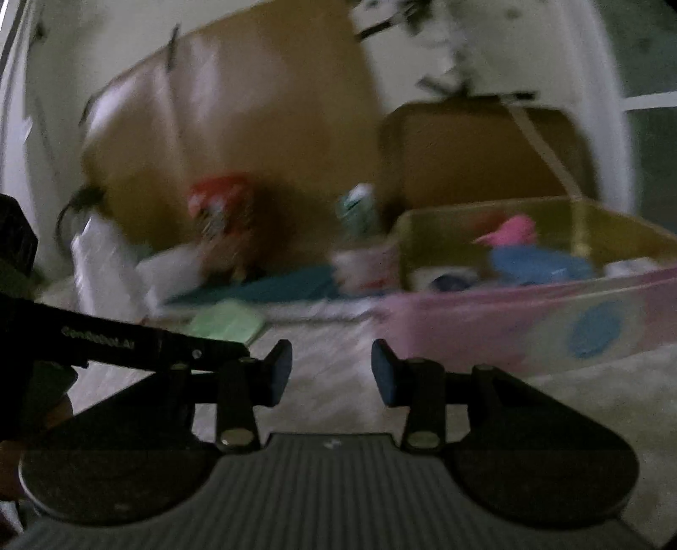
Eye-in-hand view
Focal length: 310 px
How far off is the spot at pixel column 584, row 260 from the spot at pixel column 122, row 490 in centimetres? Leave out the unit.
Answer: 33.0
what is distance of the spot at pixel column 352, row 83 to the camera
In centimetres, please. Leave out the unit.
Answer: 46.3
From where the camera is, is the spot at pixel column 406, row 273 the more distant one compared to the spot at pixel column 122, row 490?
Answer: Yes.
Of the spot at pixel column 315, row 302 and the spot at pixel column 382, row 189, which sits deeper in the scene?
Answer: spot at pixel column 382, row 189
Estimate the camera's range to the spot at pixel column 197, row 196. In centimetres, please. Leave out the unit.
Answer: 48.0
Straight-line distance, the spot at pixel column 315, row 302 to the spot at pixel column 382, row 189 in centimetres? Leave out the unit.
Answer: 24.9
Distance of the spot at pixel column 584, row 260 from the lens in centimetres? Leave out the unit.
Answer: 22.0
